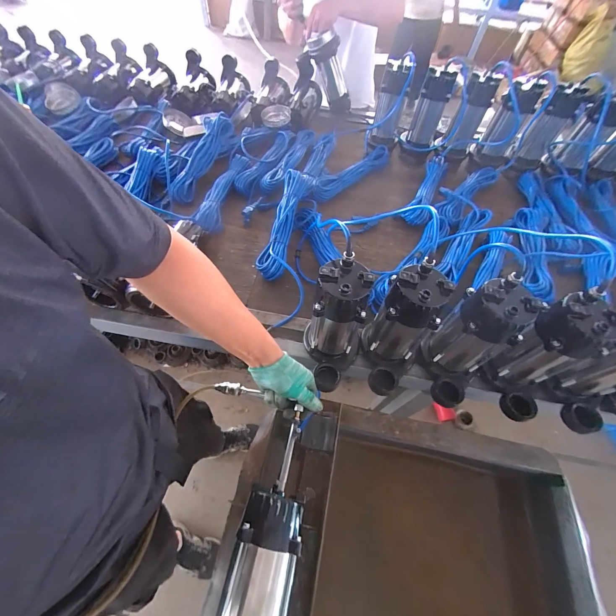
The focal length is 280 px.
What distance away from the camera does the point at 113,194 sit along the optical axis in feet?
0.958

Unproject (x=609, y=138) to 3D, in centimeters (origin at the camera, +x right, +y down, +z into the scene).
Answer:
(89.6, -50.4, 84.0)

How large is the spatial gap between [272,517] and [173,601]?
1040mm

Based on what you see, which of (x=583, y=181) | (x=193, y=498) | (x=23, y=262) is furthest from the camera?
(x=193, y=498)

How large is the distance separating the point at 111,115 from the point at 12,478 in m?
1.242

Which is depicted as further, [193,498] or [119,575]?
[193,498]

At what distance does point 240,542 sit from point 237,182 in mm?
861

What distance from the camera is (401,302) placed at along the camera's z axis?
0.473 metres

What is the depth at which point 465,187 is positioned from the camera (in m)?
0.924

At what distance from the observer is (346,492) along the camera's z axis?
2.203ft

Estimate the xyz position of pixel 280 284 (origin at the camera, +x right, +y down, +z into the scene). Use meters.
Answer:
(-0.069, -0.061, 0.723)

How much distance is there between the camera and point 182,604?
0.994 m

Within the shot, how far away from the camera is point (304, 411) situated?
49.1 cm

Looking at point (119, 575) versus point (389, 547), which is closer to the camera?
point (119, 575)

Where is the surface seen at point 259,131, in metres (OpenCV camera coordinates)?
(-0.165, -0.605, 0.969)

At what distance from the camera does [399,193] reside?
922 millimetres

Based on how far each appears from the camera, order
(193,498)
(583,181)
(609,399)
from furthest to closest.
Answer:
(193,498)
(583,181)
(609,399)

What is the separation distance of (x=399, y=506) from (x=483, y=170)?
1019mm

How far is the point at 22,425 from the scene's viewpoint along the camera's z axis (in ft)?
0.622

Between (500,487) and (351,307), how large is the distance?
54.5 centimetres

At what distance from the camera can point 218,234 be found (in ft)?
2.614

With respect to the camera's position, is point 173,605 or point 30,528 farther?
point 173,605

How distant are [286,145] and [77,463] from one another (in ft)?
3.264
